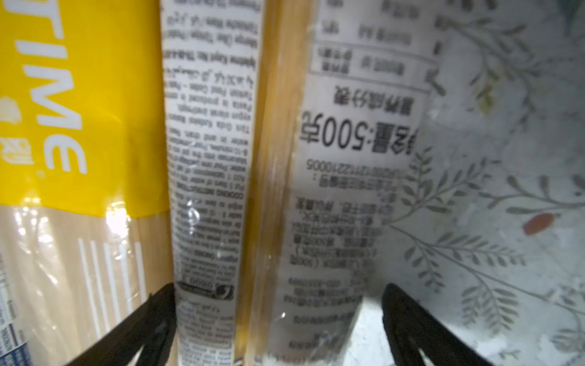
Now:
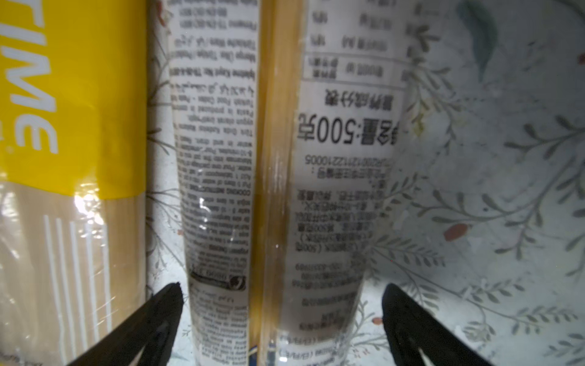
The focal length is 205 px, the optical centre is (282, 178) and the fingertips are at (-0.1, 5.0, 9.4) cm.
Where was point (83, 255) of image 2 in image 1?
[119, 278]
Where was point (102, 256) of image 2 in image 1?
[138, 278]
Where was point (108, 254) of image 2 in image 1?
[143, 275]
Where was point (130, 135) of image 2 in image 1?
[158, 147]
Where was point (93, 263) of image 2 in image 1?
[129, 285]
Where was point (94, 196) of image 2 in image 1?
[127, 215]
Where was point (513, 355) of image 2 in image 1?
out of view
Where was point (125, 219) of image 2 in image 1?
[159, 237]
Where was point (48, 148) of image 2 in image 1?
[77, 169]
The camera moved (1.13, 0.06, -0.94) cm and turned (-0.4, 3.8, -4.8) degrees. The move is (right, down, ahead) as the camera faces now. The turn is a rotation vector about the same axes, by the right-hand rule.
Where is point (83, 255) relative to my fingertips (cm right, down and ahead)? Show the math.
Same point in image 1: (119, 278)
Lens distortion: small, but non-square pixels can throw off triangulation
Depth ≈ 9.1 cm
Right of the camera ≈ -8.8 cm
Down from the camera ≈ 3.2 cm
From the fingertips = (right, down, depth) - fingertips = (-8.8, 3.2, 9.1) - (-0.1, 5.0, 9.4) = (-8.7, -1.8, -0.3) cm
Between the fingers? no
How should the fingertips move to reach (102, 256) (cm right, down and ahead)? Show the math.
Same point in image 1: (138, 278)
Lens distortion: small, but non-square pixels can throw off triangulation
Depth ≈ 9.2 cm
Right of the camera ≈ -8.1 cm
Down from the camera ≈ 3.3 cm
From the fingertips = (right, down, depth) - fingertips = (-8.1, 3.3, 9.2) - (-0.1, 5.0, 9.4) = (-8.0, -1.7, -0.2) cm
Between the fingers? no
